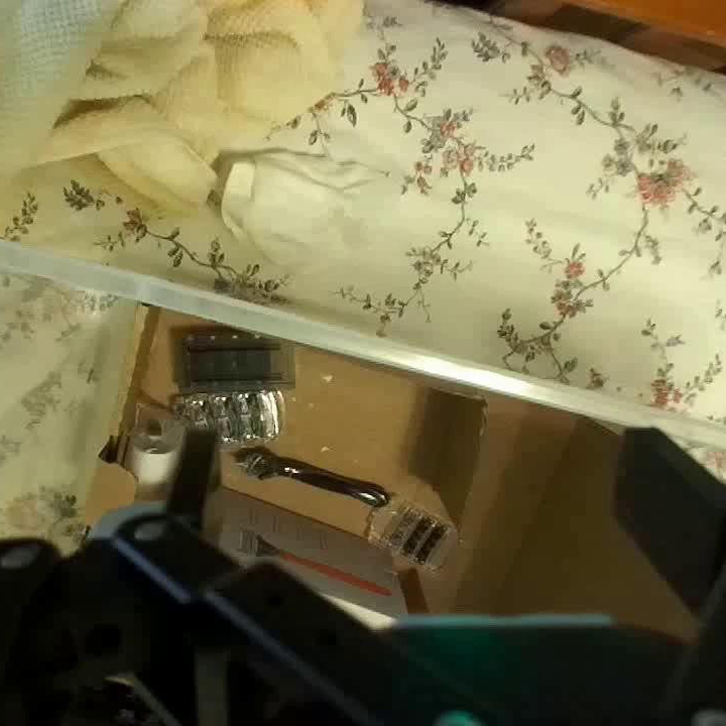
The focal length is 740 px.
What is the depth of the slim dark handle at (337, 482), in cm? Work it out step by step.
True size ~ 9.8 cm
Endpoints: (277, 461), (388, 500)
Size in pixels = sqrt((388 - 277)**2 + (500 - 461)**2) = 118 px
Distance = focal length * true size / size in pixels = 740 * 9.8 / 118 = 61.5 cm
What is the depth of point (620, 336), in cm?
59.5
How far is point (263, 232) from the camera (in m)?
0.54
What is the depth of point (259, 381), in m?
0.58
